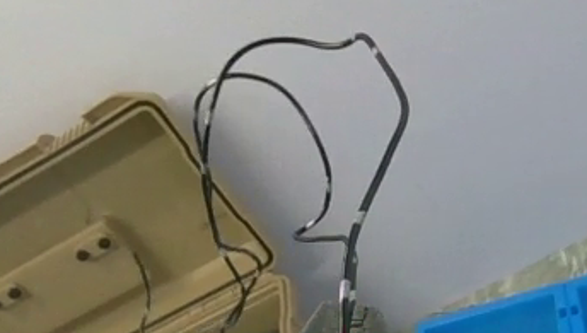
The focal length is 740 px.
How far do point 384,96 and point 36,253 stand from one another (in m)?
0.408

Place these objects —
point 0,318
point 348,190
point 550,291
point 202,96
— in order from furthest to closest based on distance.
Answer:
point 0,318 → point 348,190 → point 202,96 → point 550,291

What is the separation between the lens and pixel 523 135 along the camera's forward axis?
30.12 inches

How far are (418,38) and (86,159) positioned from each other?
0.346m

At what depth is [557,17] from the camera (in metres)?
0.698

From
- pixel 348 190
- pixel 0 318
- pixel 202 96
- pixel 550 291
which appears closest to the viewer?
pixel 550 291

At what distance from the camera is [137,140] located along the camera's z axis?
0.750 metres

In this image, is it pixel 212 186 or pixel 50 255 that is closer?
pixel 212 186

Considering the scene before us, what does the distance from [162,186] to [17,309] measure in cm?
22.6

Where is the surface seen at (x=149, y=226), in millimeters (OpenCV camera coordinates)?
(-152, 65, 812)

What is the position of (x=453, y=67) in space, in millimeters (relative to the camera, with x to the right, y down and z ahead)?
(157, -97, 723)

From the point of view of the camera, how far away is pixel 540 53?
0.717m

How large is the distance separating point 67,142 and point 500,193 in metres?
0.450

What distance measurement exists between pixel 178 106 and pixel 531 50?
0.349 m

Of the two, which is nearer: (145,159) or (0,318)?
(145,159)

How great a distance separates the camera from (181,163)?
2.529 ft

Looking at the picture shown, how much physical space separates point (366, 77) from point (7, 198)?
376 mm

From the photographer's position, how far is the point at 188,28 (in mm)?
699

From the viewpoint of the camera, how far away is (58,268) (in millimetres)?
816

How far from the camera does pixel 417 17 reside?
0.697 metres

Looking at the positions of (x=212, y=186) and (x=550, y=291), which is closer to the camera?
(x=550, y=291)

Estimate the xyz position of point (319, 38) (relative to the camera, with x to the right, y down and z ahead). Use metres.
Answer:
(0.027, -0.119, 0.706)

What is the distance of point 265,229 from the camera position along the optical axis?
818mm
